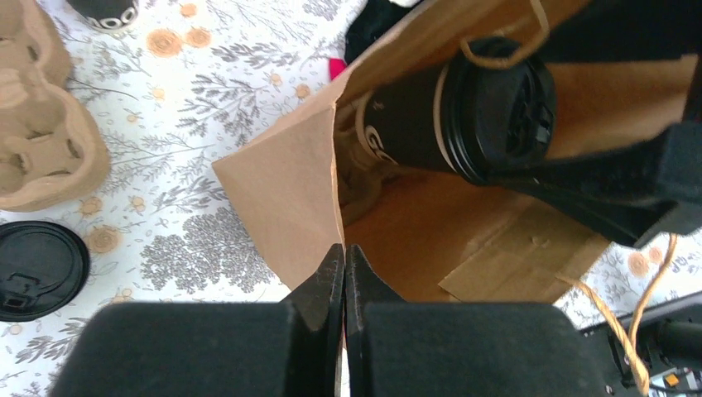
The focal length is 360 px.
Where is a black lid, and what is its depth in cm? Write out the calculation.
Position in the image: (45, 256)
Edges: (45, 222), (45, 314)
Size in the image = 314 − 222 = 92 px
Real size ≈ 8.8 cm
Depth = focal length × real size / size in the image = 360 × 8.8 / 92 = 34.4 cm
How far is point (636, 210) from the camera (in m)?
0.141
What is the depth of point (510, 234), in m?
0.188
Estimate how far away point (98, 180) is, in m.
0.341
